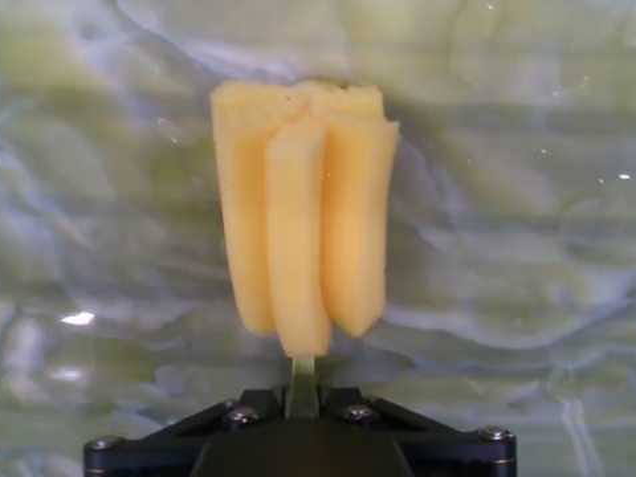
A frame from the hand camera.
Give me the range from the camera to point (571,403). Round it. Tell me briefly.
The depth is 27 centimeters.

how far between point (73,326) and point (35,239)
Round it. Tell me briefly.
About 5 centimeters, straight-line.

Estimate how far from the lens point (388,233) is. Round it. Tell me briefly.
Point (388,233) sits about 21 centimeters away.

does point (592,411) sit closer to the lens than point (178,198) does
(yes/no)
No.

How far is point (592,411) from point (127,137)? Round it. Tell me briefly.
23 centimeters or so.

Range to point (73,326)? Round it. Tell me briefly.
That's 24 centimeters.

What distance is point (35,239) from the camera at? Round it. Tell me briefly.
Approximately 21 centimeters.

